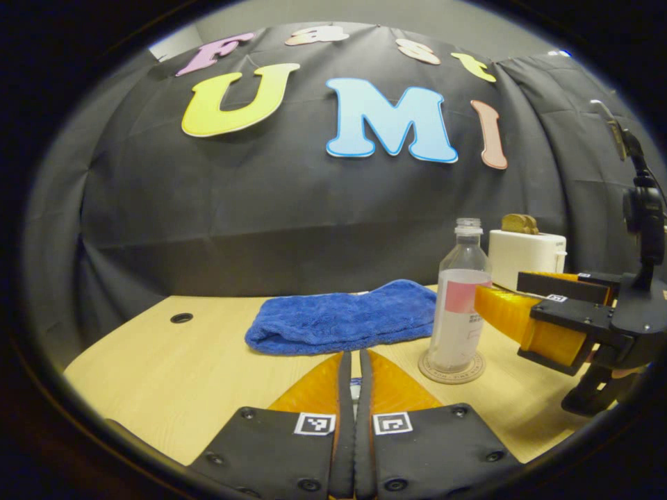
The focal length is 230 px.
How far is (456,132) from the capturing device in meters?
0.509

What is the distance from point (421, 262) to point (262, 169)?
1.621 ft

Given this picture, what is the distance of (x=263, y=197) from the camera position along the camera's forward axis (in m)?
0.508

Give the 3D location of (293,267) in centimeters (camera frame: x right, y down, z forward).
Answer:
(-9.9, 4.9, 54.1)

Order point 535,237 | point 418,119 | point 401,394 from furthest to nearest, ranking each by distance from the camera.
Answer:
point 418,119 > point 535,237 > point 401,394

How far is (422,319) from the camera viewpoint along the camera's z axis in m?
0.310

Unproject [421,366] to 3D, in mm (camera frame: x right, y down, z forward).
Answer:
(105, 163, 224)

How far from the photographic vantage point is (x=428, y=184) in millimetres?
530

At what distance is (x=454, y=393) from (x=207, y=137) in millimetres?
767

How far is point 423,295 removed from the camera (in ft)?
1.258

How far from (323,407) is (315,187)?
508mm

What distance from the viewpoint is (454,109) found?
0.497 m

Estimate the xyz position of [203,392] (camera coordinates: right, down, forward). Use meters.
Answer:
(-0.168, 0.196, 0.186)

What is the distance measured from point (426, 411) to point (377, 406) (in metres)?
0.020

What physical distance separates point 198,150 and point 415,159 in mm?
589

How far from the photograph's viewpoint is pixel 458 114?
49.9cm

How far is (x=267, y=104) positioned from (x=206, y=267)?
0.516 m

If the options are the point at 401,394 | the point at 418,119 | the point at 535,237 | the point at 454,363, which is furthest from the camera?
the point at 418,119

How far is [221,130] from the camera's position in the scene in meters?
0.454

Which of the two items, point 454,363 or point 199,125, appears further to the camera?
point 199,125

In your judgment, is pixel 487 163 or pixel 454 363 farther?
pixel 487 163

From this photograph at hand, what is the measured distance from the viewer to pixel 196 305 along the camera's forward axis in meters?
0.488

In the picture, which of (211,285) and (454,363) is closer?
(454,363)
